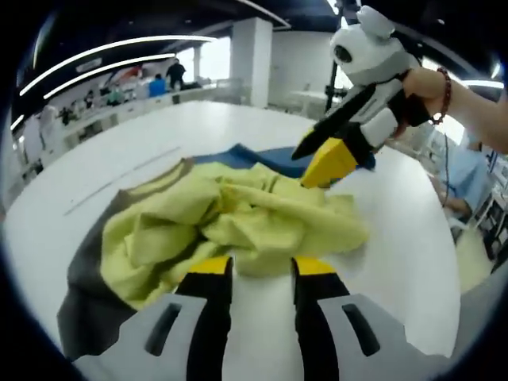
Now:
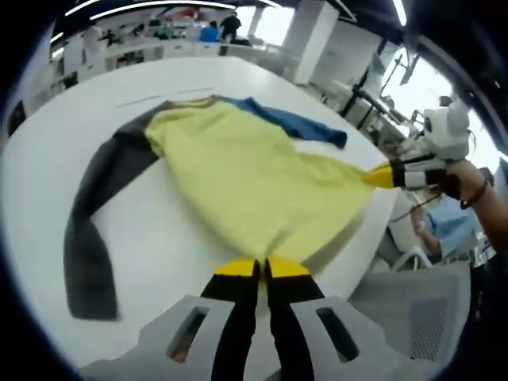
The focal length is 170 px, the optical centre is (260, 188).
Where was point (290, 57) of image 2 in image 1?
[241, 85]
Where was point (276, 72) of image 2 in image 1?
[236, 103]
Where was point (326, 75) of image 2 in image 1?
[281, 91]
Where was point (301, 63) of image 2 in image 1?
[253, 89]
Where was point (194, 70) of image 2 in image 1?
[149, 129]
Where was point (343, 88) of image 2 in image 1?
[303, 96]
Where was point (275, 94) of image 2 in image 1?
[260, 128]
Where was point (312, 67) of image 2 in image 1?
[264, 87]
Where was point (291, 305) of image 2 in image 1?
on the gripper
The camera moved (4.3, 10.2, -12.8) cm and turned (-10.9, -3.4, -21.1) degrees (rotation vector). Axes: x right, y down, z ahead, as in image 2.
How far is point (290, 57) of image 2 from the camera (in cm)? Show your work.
In image 1: (241, 85)
Lens distortion: too large to triangulate
Depth by eye ≈ 209.9 cm
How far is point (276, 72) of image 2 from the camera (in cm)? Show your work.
In image 1: (236, 103)
Lens distortion: too large to triangulate
Depth by eye ≈ 219.1 cm
